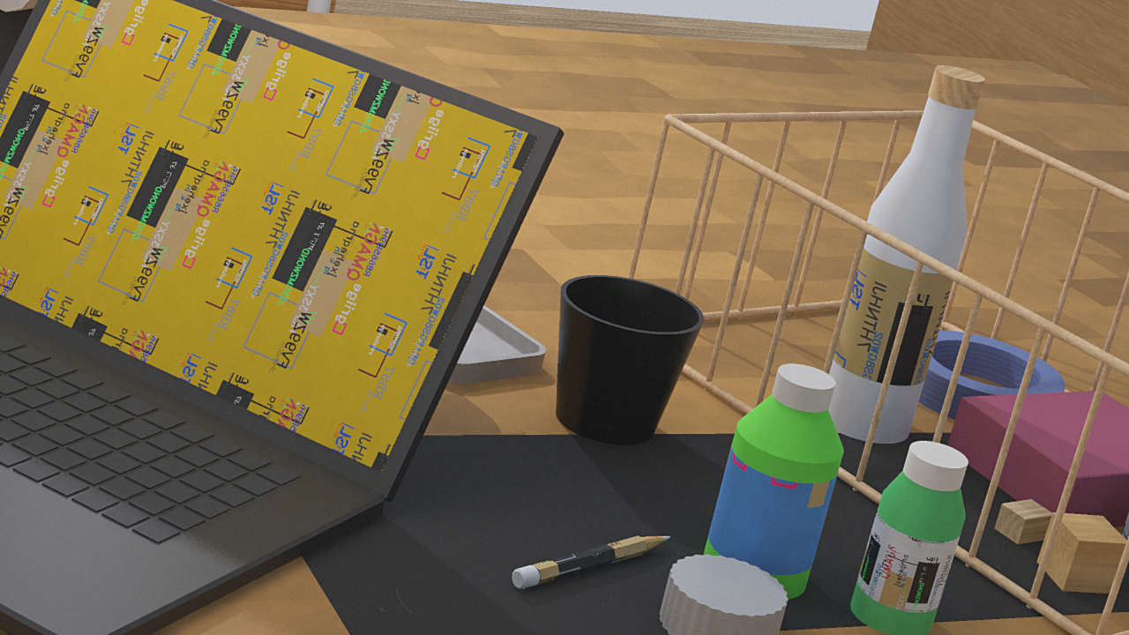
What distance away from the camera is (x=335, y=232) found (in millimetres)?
1152

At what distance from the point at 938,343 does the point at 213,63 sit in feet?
1.770

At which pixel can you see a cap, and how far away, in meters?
(721,598), 1.046 meters

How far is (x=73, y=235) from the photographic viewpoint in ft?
3.965

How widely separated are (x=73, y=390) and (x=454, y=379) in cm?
24.1

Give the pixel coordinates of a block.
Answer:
(1084, 554)

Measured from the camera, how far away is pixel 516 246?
153.1 centimetres

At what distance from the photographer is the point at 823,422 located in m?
1.089

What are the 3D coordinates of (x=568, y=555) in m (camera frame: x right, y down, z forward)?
(0.002, 0.120, 1.088)

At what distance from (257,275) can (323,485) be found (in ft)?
0.433

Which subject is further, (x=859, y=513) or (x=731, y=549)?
(x=859, y=513)

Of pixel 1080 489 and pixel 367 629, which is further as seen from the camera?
pixel 1080 489

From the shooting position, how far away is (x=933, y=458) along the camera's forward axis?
108.2 cm

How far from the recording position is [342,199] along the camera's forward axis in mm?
1155

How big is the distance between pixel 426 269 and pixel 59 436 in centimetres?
20.5

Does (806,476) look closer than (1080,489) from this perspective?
Yes

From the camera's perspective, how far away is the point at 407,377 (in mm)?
1115

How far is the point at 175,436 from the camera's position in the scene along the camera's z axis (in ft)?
3.661

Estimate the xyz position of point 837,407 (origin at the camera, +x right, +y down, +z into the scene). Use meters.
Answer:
(0.169, 0.055, 1.333)
